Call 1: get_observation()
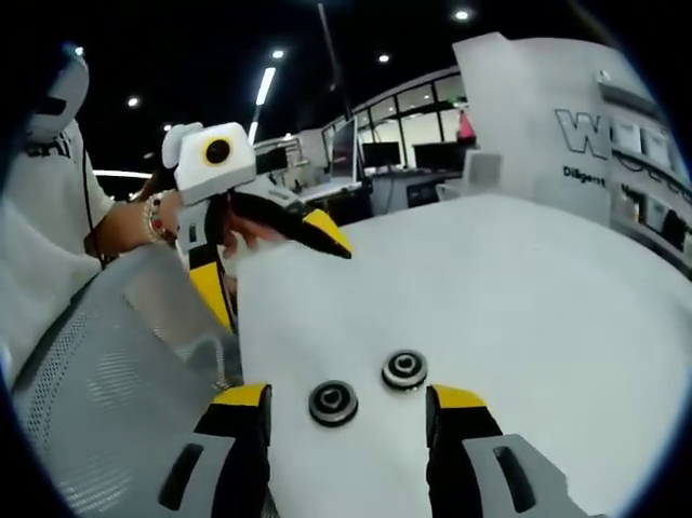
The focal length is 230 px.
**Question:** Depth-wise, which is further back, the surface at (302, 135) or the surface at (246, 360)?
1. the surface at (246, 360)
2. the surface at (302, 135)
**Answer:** 2

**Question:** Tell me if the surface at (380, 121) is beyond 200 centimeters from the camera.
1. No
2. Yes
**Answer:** 2

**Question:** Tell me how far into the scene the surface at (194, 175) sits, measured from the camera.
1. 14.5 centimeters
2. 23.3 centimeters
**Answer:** 1

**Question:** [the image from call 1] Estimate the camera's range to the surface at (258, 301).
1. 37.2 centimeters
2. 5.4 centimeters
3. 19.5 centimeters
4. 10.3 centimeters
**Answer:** 1

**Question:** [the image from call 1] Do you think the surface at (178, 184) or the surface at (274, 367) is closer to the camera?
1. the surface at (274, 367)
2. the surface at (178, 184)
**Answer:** 2

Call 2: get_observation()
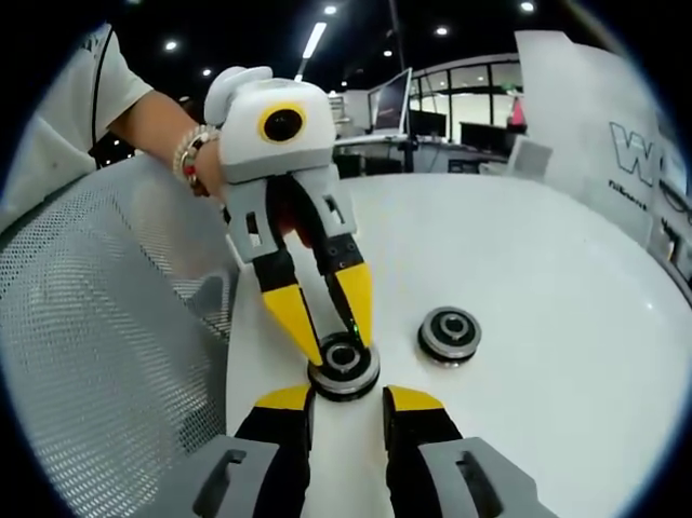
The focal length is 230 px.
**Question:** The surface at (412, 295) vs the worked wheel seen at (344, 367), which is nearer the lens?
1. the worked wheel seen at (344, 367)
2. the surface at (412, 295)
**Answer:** 1

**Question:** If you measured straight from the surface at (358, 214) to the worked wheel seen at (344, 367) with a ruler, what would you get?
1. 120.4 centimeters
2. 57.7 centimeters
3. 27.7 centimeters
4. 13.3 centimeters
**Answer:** 3

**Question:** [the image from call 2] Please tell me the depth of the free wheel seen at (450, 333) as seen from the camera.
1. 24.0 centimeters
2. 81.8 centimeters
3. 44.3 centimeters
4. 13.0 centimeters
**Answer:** 4

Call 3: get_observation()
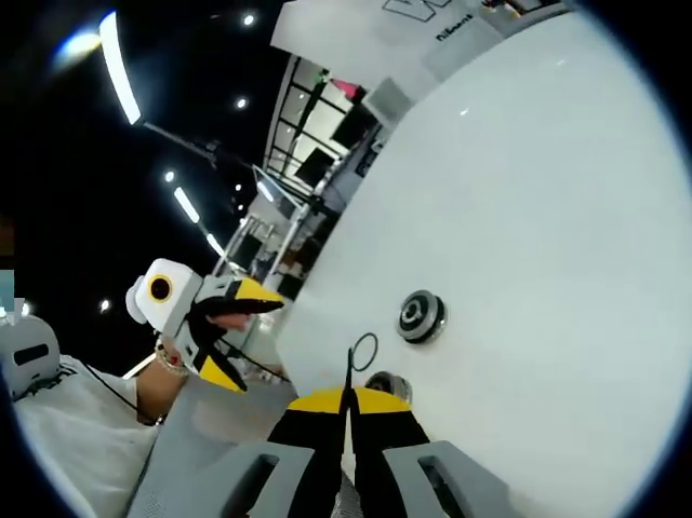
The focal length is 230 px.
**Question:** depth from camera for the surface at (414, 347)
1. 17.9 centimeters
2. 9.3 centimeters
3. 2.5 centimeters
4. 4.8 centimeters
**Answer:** 1

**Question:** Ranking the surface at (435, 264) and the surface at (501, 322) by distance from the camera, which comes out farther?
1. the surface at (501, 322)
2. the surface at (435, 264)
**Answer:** 2

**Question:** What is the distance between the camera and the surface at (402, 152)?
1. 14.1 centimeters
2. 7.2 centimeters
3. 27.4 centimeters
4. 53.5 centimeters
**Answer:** 4

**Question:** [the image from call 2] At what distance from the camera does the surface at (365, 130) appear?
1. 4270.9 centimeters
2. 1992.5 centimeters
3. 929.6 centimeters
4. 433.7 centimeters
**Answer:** 4

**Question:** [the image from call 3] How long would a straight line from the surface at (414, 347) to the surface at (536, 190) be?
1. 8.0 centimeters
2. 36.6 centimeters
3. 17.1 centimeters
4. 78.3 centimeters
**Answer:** 3

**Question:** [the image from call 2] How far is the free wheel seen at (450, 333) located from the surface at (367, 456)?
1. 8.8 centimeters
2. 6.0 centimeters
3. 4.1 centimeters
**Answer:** 1

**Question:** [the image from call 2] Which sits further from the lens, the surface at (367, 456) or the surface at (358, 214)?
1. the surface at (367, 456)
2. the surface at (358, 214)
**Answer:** 2

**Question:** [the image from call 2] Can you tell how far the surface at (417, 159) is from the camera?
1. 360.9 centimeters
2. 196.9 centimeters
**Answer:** 2

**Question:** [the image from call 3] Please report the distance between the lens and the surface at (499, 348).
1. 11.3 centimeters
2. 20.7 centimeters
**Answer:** 1

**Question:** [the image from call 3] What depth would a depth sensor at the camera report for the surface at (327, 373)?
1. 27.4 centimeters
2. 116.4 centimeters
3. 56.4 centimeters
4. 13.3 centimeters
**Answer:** 1

